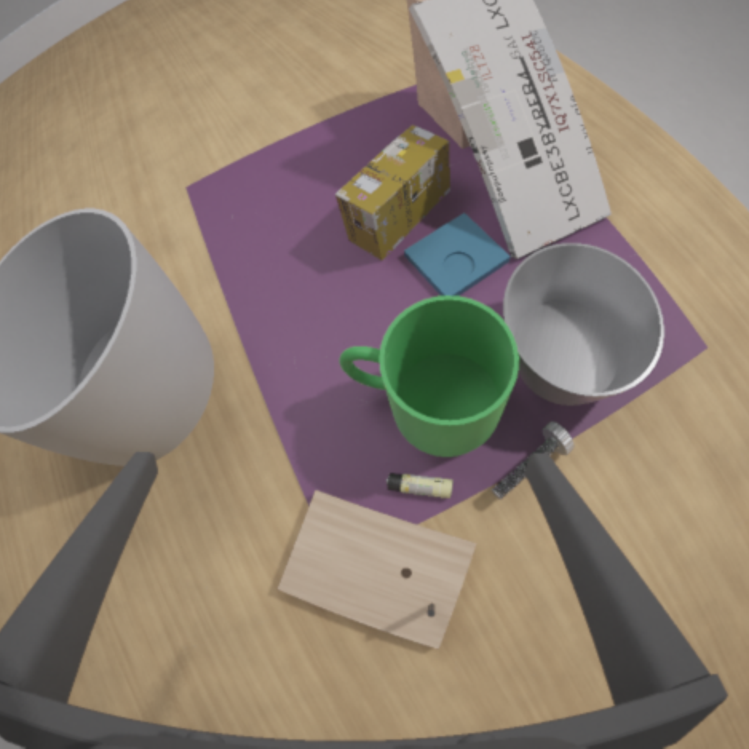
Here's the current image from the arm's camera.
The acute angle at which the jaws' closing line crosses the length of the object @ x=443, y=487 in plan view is 10 degrees.
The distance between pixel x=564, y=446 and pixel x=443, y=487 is 0.10 metres.
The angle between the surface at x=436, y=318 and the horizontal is 90 degrees.
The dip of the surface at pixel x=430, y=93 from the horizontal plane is 90 degrees.
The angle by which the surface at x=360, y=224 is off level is 90 degrees.
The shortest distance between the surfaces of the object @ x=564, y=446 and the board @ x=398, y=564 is 0.04 metres.
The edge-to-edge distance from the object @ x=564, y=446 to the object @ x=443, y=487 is 0.03 metres.
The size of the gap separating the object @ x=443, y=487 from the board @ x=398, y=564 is 0.02 metres.
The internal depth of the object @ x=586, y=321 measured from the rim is 0.06 metres.
